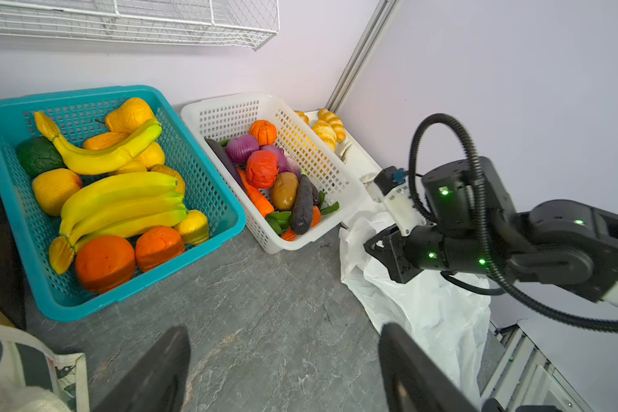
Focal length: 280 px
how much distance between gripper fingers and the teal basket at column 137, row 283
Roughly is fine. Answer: 29 centimeters
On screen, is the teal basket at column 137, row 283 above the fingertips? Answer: yes
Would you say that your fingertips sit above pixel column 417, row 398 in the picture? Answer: yes
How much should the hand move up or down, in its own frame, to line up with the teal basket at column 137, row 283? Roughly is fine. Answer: down: 16 centimeters
